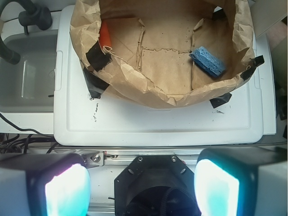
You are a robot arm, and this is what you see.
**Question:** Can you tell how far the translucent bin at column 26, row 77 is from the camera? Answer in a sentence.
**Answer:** That's 324 millimetres.

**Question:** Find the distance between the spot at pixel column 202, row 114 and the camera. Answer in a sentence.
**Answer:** Its depth is about 285 millimetres.

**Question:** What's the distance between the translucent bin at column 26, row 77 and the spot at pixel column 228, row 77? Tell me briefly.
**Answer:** About 423 millimetres apart.

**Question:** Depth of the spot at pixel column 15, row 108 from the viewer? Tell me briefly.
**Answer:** Estimated at 306 millimetres.

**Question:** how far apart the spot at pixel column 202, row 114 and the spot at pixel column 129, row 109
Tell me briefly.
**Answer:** Around 141 millimetres, point to point.

